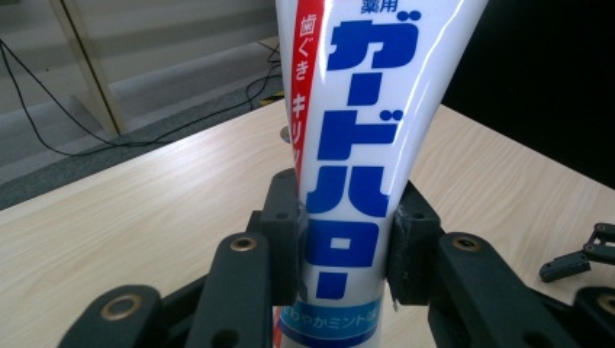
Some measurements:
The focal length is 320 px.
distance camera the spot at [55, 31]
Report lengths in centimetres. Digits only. 107.1
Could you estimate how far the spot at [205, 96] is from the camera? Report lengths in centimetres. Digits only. 173.6
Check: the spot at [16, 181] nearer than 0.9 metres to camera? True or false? false
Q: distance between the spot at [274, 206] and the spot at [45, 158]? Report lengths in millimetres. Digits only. 1621
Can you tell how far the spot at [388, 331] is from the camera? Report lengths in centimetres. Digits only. 25.9
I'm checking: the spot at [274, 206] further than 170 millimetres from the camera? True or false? false
